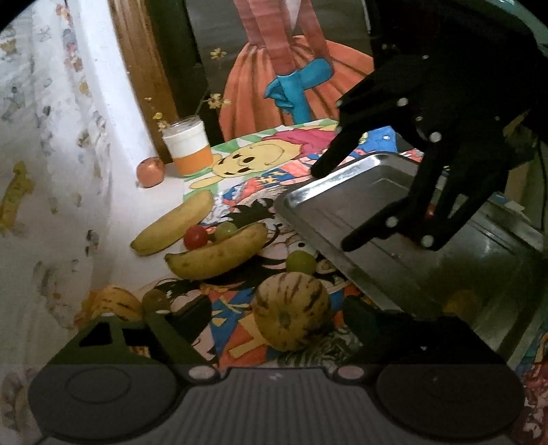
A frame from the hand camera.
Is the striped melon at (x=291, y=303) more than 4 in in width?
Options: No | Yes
No
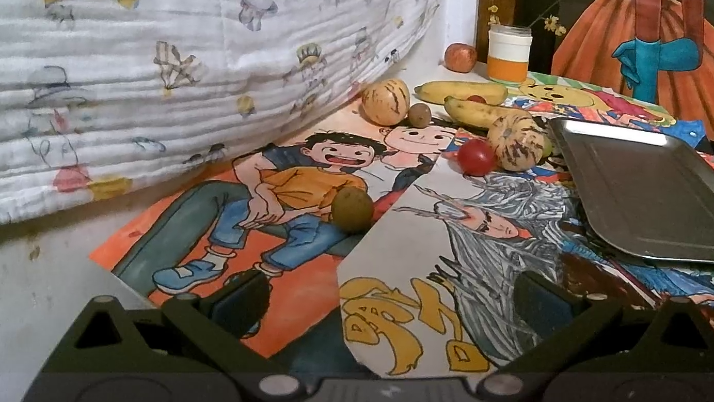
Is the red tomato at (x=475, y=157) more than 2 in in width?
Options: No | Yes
No
